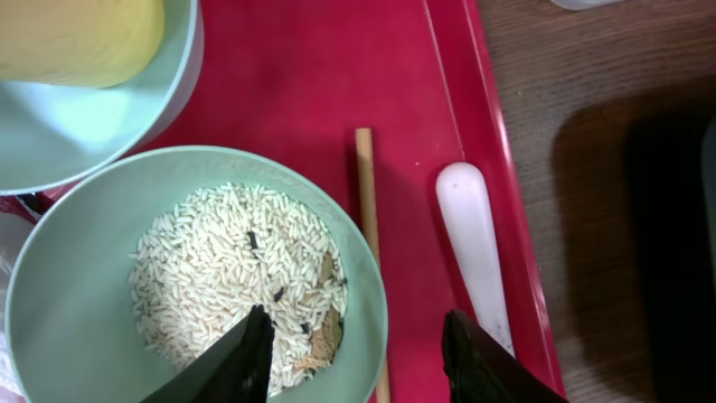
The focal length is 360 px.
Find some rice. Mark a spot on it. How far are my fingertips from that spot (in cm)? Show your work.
Where the fingertips would meet: at (354, 331), depth ≈ 9.5 cm
Rice: at (232, 252), depth ≈ 15.0 cm
Forward = object depth − fingertip depth = 15.0 − 9.5 = 5.5 cm
Right of the fingertips ≈ -5.1 cm
Down from the fingertips ≈ -1.3 cm
Total distance = √(forward² + right² + down²) = √(5.5² + (-5.1)² + (-1.3)²) = 7.6 cm
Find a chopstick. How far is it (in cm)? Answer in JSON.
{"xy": [364, 141], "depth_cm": 15.4}
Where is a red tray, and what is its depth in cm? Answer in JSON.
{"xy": [324, 67], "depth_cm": 15.6}
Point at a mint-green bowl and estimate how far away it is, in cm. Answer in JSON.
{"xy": [83, 362], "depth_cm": 13.2}
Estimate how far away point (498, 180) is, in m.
0.159
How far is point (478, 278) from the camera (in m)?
0.168
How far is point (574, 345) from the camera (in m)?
0.188
